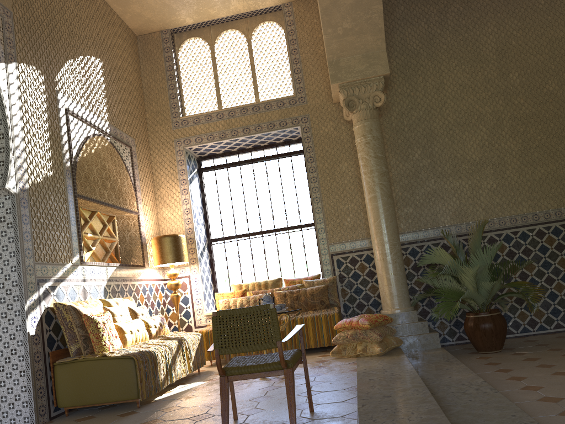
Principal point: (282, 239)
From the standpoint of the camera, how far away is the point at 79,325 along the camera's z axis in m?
6.97

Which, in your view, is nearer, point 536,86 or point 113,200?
point 113,200

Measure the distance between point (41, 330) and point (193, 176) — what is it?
604 centimetres

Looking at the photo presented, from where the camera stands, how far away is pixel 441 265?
390 inches

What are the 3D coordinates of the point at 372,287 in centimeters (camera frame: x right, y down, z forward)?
(197, 106, 1075)

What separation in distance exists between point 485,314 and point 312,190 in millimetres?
4481

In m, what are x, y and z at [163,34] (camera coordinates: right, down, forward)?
(-2.93, -5.01, 11.96)

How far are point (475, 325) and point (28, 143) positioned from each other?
8.02 m

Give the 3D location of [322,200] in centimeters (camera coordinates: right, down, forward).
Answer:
(91, -87, 1106)

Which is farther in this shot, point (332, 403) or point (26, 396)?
point (26, 396)

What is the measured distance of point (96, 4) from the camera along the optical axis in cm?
1007

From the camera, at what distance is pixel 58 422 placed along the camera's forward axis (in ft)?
21.2

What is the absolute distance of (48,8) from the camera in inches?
324

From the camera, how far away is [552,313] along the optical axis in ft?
33.3

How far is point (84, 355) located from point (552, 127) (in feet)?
33.2

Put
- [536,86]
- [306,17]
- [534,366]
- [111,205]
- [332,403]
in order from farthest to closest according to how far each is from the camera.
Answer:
1. [306,17]
2. [536,86]
3. [111,205]
4. [534,366]
5. [332,403]

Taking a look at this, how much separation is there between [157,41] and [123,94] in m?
2.11

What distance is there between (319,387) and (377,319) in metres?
2.54

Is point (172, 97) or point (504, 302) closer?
point (504, 302)

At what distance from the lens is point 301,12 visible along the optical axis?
1149 cm

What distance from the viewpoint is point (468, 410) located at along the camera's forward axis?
5063 mm

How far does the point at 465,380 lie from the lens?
6.39 meters

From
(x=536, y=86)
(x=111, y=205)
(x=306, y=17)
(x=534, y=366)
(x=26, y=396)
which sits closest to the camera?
(x=26, y=396)
